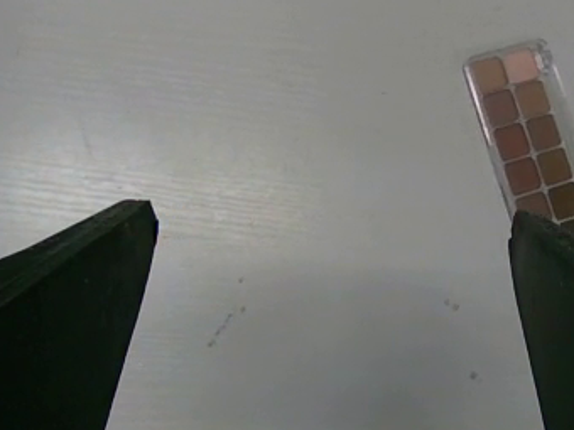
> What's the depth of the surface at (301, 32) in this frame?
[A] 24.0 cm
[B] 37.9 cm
B
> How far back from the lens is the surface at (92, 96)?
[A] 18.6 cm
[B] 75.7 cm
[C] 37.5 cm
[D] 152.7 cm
C
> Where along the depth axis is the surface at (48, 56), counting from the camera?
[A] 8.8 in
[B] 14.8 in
B
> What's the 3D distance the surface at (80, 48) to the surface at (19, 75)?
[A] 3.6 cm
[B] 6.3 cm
A
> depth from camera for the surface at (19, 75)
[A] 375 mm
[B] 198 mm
A
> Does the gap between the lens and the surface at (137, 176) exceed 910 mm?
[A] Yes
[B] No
B
